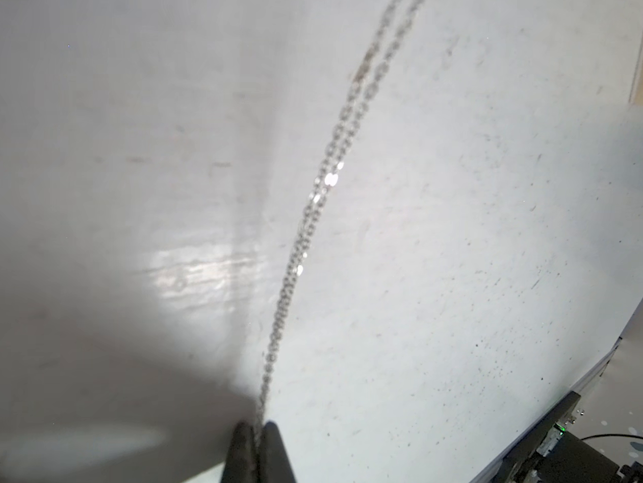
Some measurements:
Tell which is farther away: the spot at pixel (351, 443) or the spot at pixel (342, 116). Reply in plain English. Ranking the spot at pixel (351, 443) and the spot at pixel (342, 116) by depth, the farther comes out as the spot at pixel (351, 443).
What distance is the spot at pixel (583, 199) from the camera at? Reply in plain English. Seen from the camera, the spot at pixel (583, 199) lies at a depth of 8.3 inches.
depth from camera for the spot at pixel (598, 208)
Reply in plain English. In camera coordinates, the spot at pixel (598, 208) has a depth of 9.4 inches.
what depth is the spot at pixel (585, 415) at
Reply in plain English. The camera depth at the spot at pixel (585, 415) is 29.2 inches.
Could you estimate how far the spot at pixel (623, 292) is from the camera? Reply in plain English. The camera depth at the spot at pixel (623, 292) is 18.0 inches.
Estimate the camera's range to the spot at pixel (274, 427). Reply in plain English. The camera sees the spot at pixel (274, 427) at a depth of 3.5 inches.
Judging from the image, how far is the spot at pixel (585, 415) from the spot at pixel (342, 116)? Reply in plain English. The estimated distance from the spot at pixel (342, 116) to the spot at pixel (585, 415) is 34.5 inches.
